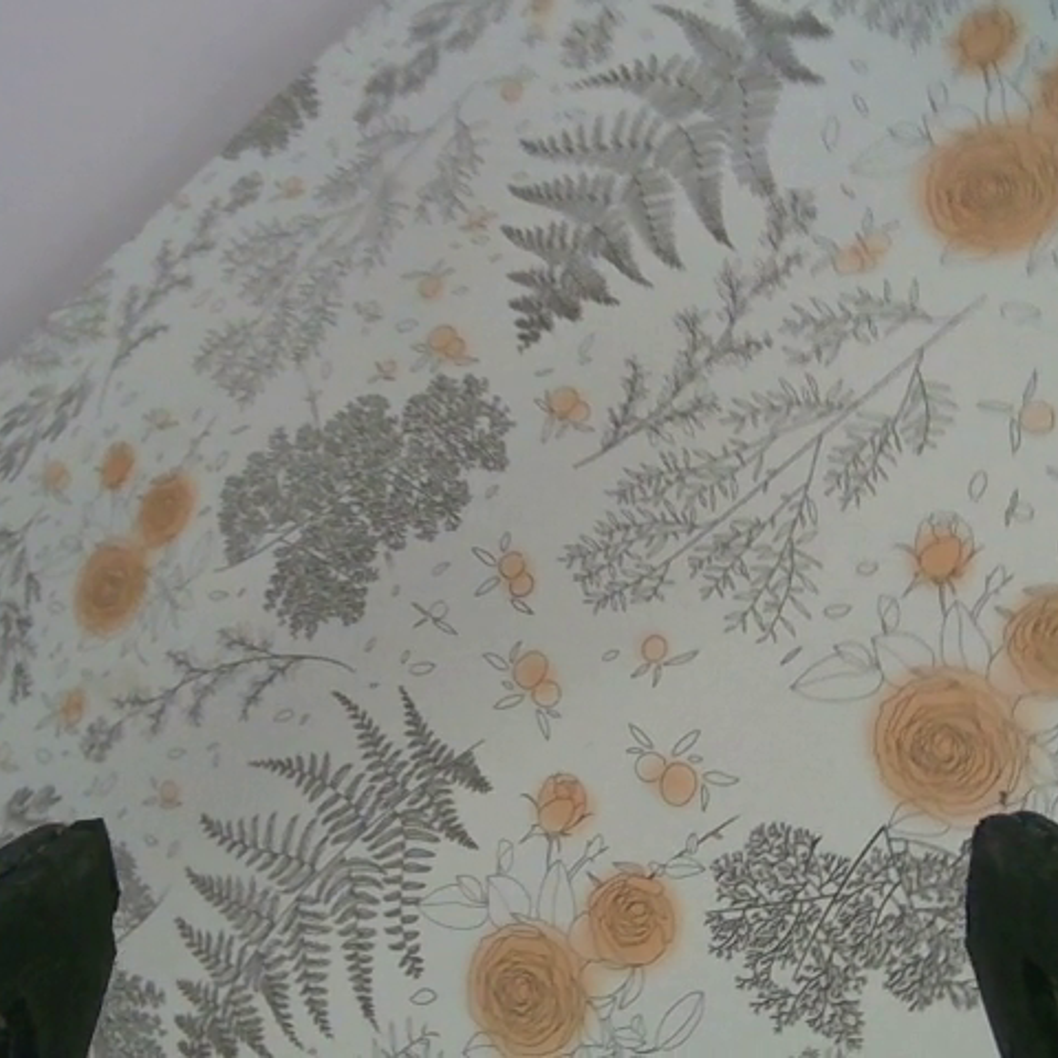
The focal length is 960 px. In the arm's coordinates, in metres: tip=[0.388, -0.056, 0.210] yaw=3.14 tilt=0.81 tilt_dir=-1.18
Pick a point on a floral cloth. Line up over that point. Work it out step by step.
Floral cloth: pixel (710, 463)
Going straight down, the gripper lands at: (807, 835)
Error right in the picture ≈ -0.020 m
Error up in the picture ≈ 0.116 m
Picture right, in the arm's axes = (cos(yaw), sin(yaw)) = (cos(3.14), sin(3.14)) = (-1.000, 0.002)
Picture up, in the arm's axes = (-sin(yaw), cos(yaw)) = (-0.002, -1.000)
Move = error right × picture right + error up × picture up = -0.020 × (-1.000, 0.002) + 0.116 × (-0.002, -1.000) = (0.020, -0.116) m
Target = tip + move = (0.388, -0.056) + (0.020, -0.116) = (0.408, -0.172) m
Distance to move = √(0.020² + (-0.116)²) = 0.118 m
Lined up before moving (within 0.02 m)? 0.118 ≥ 0.02, so no
